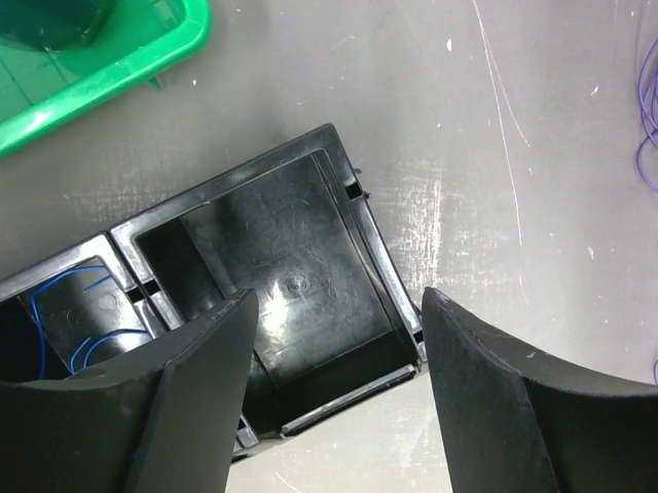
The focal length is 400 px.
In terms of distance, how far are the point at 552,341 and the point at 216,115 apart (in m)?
0.308

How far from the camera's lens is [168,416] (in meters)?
0.075

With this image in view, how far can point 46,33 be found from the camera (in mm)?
195

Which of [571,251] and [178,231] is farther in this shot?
[571,251]

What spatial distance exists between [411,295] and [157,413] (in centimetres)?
24.8

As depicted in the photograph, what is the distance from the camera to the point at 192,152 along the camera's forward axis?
26.3 centimetres

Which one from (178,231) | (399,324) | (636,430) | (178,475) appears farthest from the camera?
(178,231)

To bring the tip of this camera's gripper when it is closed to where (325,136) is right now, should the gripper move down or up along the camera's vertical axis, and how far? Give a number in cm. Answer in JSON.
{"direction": "up", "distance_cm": 7.3}

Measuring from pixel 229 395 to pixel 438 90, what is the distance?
239mm

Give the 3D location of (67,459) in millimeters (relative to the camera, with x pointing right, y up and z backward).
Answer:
(-35, -28, -53)

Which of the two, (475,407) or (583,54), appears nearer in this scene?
(475,407)

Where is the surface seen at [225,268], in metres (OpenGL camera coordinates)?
(-0.075, -0.015, -0.278)

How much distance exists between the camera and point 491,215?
295 mm

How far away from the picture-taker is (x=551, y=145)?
289 millimetres

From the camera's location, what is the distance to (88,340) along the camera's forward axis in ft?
0.913

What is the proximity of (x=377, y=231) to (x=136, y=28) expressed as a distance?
0.193 m

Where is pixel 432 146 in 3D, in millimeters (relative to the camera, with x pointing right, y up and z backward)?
(68, 70, -280)

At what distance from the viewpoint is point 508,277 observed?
307 millimetres

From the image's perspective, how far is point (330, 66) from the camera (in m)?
0.262

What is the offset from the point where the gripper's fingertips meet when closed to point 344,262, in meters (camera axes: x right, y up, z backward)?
(0.007, 0.008, -0.138)

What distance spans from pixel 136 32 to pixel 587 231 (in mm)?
344

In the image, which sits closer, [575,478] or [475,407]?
[575,478]

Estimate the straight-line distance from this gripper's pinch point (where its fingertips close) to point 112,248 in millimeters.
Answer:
118

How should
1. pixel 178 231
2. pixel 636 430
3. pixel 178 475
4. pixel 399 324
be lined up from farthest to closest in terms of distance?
pixel 178 231, pixel 399 324, pixel 178 475, pixel 636 430

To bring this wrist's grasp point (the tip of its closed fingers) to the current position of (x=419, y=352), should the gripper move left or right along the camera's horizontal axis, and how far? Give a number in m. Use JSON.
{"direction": "right", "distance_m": 0.047}

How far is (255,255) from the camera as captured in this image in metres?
0.279

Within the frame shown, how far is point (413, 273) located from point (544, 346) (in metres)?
0.130
